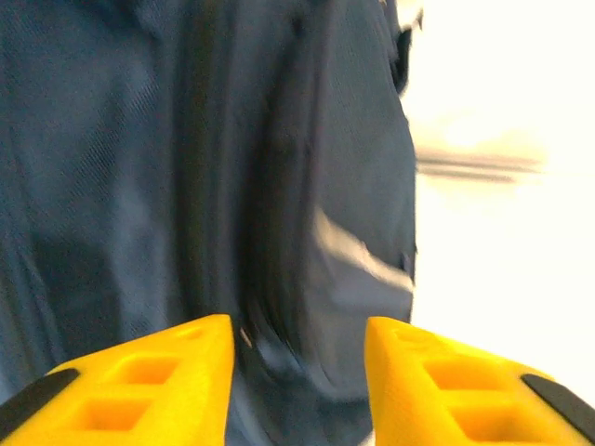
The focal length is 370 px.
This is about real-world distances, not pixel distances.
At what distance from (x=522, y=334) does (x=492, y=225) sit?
19.2cm

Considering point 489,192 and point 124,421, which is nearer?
point 124,421

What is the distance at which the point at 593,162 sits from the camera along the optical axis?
57.3 cm

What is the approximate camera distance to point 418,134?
2.144 feet

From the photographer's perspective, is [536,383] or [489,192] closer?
[536,383]

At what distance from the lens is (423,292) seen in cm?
65.3

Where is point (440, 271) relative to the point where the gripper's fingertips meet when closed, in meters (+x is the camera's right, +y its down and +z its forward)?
(0.259, 0.062, 0.561)

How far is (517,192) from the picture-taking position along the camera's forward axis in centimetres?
66.5

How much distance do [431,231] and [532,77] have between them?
30.7 cm

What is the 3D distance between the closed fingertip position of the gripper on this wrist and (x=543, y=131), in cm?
60.8

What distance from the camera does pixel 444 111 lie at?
1.885 feet

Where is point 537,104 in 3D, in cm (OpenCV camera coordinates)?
(33.6, -16.3, 50.1)

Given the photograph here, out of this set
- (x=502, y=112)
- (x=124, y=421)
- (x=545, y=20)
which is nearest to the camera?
(x=124, y=421)

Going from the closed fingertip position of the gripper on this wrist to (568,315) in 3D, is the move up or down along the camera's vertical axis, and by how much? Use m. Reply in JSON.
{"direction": "down", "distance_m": 0.120}

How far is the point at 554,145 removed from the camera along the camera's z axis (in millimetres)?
565

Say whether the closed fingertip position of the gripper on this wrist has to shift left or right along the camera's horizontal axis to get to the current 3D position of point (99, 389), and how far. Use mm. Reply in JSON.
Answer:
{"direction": "left", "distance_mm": 33}

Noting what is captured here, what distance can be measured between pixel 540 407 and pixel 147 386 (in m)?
0.063

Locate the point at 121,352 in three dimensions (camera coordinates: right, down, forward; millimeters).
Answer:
(-34, 26, 71)

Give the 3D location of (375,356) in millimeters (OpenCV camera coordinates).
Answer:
(18, 31, 84)

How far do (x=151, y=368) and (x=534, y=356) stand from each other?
2.175 ft

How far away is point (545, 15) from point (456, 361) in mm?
466

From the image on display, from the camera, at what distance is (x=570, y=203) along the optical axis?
629 millimetres

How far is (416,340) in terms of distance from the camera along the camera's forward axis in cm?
7.7

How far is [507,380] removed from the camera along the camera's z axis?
0.203ft

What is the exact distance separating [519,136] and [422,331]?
0.614m

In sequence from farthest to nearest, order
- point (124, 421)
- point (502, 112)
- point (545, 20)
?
point (502, 112), point (545, 20), point (124, 421)

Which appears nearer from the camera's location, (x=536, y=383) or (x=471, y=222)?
(x=536, y=383)
